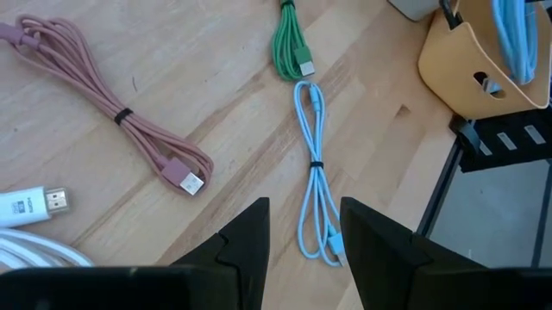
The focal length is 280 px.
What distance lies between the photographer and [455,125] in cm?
36.7

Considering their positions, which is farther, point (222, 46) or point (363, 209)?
point (222, 46)

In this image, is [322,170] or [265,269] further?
[322,170]

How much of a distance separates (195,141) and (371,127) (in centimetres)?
18.8

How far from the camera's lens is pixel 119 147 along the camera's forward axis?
0.20 m

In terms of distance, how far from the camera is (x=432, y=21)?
1.224ft

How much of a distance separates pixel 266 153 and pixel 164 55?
4.52 inches

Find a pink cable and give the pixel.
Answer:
(122, 113)

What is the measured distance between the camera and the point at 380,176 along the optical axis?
0.959 feet

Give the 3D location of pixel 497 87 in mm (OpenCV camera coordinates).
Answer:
(250, -81, 316)

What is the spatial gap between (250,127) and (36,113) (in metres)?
0.15

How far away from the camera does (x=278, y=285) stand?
0.718 feet

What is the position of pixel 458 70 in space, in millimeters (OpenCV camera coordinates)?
(210, -102, 322)

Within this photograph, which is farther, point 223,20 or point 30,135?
point 223,20

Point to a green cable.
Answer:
(293,39)

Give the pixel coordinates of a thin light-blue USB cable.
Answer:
(312,164)

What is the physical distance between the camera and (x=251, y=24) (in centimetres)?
26.8

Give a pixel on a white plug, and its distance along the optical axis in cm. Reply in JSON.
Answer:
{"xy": [34, 202], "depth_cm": 16.0}

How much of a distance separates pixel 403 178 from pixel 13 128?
33.3cm

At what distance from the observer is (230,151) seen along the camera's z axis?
0.23m

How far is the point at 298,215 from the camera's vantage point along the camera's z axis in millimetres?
241
